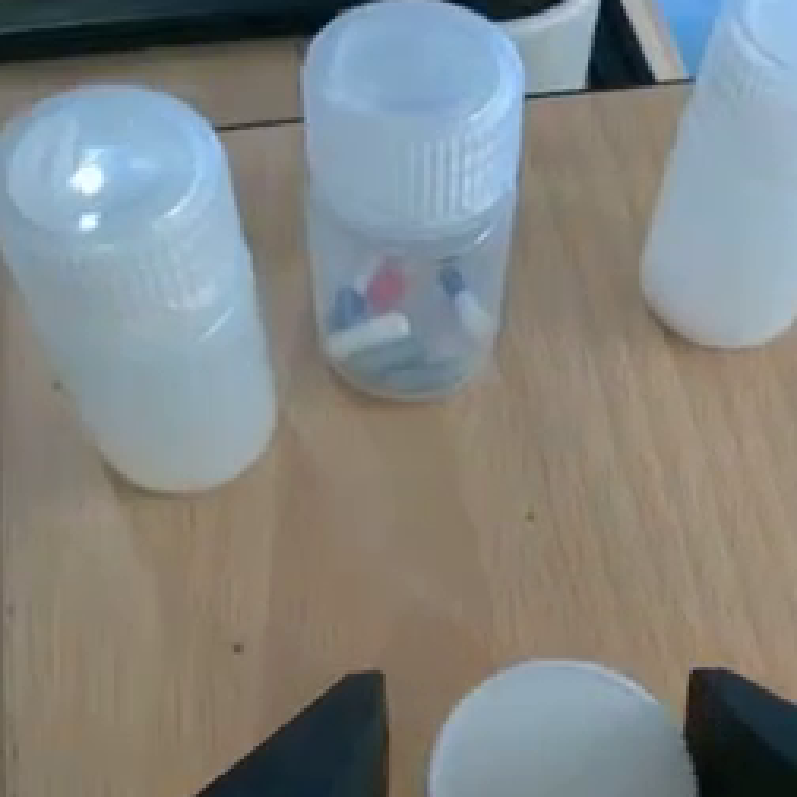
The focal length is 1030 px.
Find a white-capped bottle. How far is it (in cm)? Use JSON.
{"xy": [412, 64], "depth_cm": 14.4}
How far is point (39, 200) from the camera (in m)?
0.13
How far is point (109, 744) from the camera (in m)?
0.16
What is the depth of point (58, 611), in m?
0.17
